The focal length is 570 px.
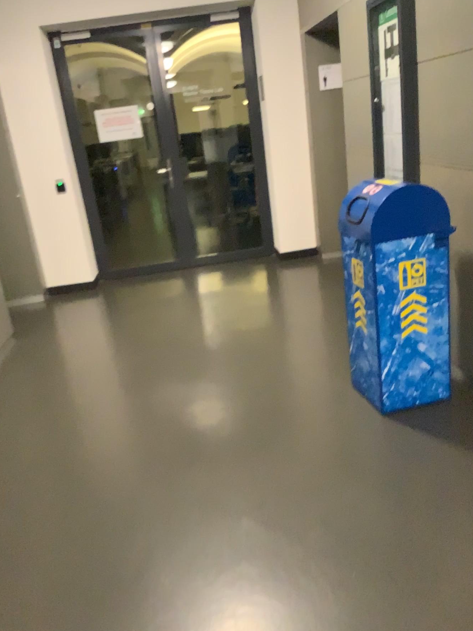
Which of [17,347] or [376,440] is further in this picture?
[17,347]

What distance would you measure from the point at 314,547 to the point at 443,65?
7.04 ft

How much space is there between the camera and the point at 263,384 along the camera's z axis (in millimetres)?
3315

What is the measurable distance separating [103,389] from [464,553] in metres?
2.25

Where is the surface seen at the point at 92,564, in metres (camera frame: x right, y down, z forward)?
(-0.52, 0.89, 2.07)

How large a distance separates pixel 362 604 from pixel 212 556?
0.54 m

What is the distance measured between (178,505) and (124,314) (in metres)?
2.81

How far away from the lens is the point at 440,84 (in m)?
2.65

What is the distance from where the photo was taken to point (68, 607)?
189 centimetres

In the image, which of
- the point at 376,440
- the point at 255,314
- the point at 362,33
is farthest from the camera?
the point at 255,314

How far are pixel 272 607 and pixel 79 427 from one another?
161 cm

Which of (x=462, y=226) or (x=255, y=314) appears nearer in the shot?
(x=462, y=226)

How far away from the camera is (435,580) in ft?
6.00

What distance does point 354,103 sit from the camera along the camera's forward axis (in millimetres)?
3804

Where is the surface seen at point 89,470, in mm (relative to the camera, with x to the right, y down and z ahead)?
(-675, 712, 2646)

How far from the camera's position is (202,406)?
3.14m

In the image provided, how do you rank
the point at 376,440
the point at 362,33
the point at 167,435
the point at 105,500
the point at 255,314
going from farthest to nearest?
the point at 255,314 → the point at 362,33 → the point at 167,435 → the point at 376,440 → the point at 105,500

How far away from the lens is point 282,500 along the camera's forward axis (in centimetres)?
229

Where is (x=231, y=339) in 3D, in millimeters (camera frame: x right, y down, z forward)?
(-34, 167, 4069)

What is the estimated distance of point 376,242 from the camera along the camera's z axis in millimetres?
2529

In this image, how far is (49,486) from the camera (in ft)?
8.41

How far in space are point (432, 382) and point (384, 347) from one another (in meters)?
0.29
